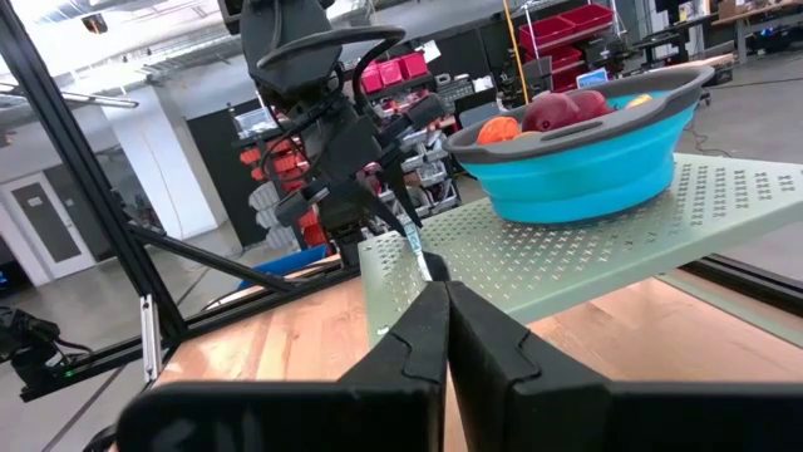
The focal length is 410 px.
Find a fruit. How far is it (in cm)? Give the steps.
Location: (553, 112)
Opposite edges: (526, 112), (579, 112)
Span in the image = 579 - 526 = 53 px
True span ≈ 4.0 cm
Depth = focal length · true span / span in the image = 410 · 4.0 / 53 = 30.9 cm
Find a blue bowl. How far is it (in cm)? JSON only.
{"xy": [570, 175], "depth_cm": 26.1}
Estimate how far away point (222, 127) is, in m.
3.839
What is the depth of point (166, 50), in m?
4.493
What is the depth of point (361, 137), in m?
0.317
